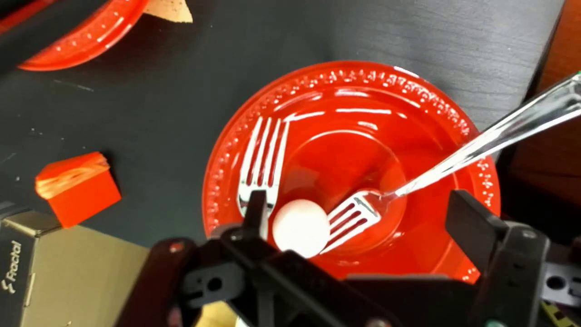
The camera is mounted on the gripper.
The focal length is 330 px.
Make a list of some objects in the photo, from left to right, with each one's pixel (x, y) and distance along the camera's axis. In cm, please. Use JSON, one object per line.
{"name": "cardboard box", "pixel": [51, 275], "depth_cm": 39.4}
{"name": "red block", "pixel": [76, 189], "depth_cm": 23.2}
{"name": "red plate", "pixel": [102, 30], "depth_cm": 18.8}
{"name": "silver fork", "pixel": [265, 174], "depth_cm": 20.3}
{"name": "white ball", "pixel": [302, 226], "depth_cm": 22.8}
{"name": "red plate", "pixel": [354, 126], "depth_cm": 22.5}
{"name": "silver fork", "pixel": [362, 210], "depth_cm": 22.8}

